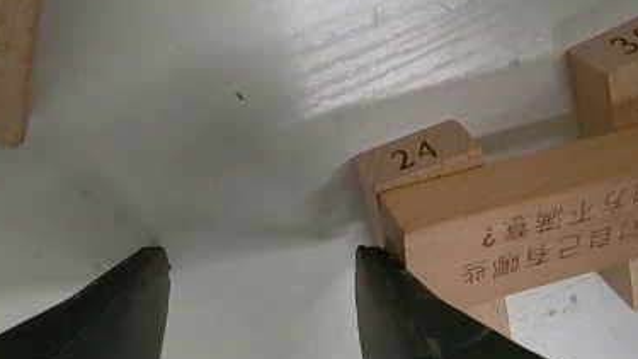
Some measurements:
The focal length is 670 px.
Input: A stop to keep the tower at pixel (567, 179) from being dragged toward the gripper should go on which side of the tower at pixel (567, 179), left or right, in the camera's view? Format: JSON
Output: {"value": "left"}
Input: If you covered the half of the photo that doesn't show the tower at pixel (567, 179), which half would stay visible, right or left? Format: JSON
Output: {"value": "right"}
